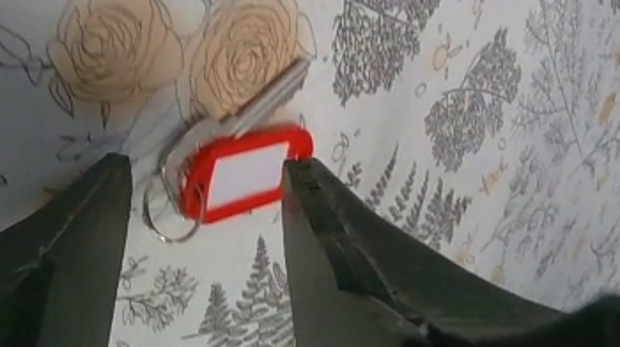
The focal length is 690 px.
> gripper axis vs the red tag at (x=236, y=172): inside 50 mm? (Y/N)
Y
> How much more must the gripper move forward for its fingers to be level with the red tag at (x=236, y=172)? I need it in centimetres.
1.5 cm
